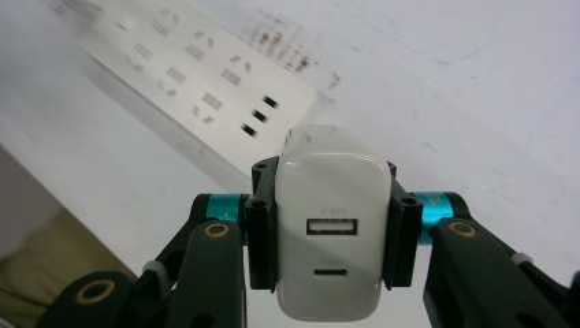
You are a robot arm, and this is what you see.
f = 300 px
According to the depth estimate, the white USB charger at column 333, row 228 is 8.1 cm from the camera.
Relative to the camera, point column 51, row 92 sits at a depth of 30.4 cm.
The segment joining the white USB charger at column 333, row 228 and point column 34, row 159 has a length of 34.3 cm.
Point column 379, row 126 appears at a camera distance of 24.7 cm.
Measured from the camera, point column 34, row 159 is 29.5 cm away.
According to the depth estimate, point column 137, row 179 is 27.5 cm from the camera.
